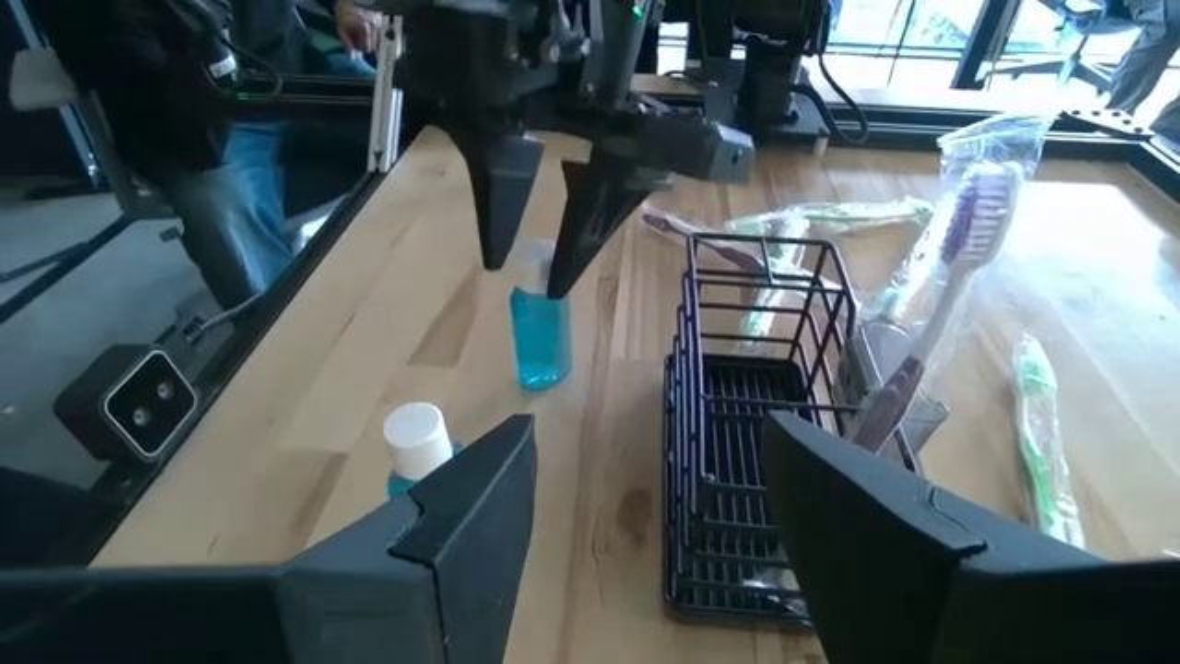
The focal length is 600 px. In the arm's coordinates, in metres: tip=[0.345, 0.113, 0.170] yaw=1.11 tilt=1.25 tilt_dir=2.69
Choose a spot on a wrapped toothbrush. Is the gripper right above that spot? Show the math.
Wrapped toothbrush: pixel (941, 277)
Going straight down, the gripper lands: below the image
Gap right in the image ≈ 0.087 m
Gap up in the image ≈ 0.071 m
Image right, in the arm's axes = (cos(yaw), sin(yaw)) = (cos(1.11), sin(1.11)) = (0.445, 0.896)
Image up, in the arm's axes = (-sin(yaw), cos(yaw)) = (-0.896, 0.445)
Move = gap right × image right + gap up × image up = 0.087 × (0.445, 0.896) + 0.071 × (-0.896, 0.445) = (-0.025, 0.110) m
Target = tip + move = (0.345, 0.113) + (-0.025, 0.110) = (0.320, 0.223) m
Distance to move = √((-0.025)² + 0.110²) = 0.113 m
Lined up (within 0.02 m)? 0.113 ≥ 0.02, so no
